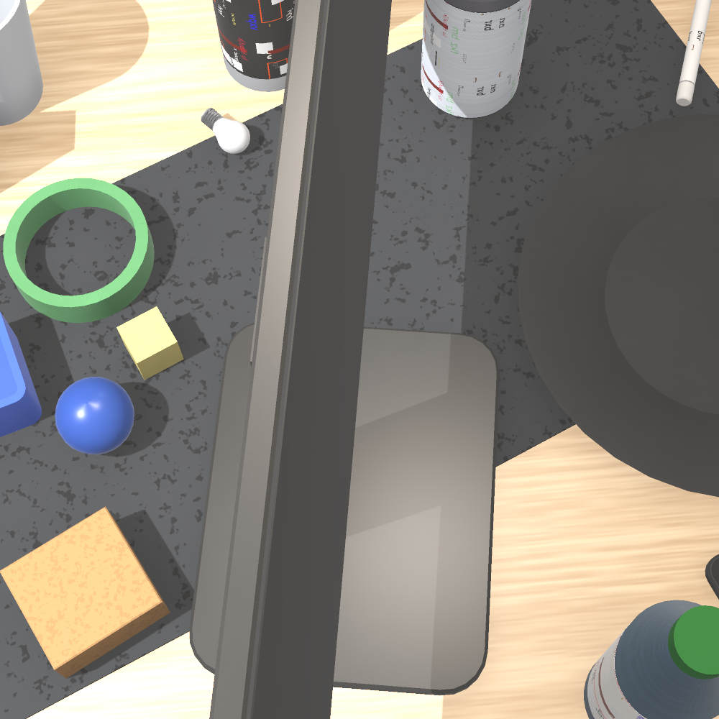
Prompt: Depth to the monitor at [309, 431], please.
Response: roughly 395 millimetres

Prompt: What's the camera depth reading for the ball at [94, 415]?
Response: roughly 760 millimetres

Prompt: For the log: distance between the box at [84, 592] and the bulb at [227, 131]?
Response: roughly 313 millimetres

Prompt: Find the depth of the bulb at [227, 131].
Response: roughly 859 millimetres

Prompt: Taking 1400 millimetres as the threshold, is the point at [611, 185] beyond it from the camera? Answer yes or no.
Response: no

